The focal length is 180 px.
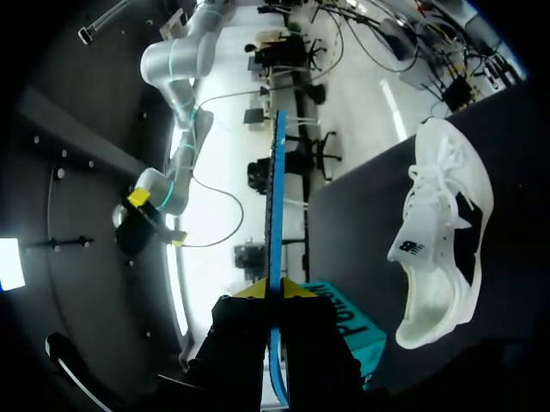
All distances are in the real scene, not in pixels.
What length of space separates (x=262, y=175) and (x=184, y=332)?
310.8 centimetres

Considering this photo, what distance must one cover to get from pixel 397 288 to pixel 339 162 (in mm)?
2022

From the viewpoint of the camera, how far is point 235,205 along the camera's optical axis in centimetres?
315.8

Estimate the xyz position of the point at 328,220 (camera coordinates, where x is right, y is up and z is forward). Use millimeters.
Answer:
(199, -36, 662)

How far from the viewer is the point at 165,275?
8.099 ft

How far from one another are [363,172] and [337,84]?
2166 mm

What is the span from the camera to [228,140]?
3.204 meters

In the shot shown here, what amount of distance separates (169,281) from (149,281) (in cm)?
63.8

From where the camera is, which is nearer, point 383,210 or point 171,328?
point 383,210

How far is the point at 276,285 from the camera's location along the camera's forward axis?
93 mm

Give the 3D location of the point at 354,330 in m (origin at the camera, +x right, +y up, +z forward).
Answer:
(0.182, -0.279, 0.324)

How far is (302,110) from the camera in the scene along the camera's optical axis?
3.368 meters

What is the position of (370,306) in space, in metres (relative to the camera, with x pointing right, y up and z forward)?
(0.237, -0.241, 0.363)

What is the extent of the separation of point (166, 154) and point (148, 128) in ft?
2.829

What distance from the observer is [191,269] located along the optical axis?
3.040 metres

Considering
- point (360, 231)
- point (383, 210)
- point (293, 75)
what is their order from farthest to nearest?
1. point (293, 75)
2. point (360, 231)
3. point (383, 210)

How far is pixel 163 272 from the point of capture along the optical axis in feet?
9.022

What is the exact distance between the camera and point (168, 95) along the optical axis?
0.353m

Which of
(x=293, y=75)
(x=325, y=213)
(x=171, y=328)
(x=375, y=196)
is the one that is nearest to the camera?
(x=375, y=196)

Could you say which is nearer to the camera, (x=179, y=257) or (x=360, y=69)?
(x=360, y=69)

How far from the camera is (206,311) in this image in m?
3.009

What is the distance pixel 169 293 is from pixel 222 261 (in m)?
1.145

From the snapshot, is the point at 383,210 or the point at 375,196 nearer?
the point at 383,210
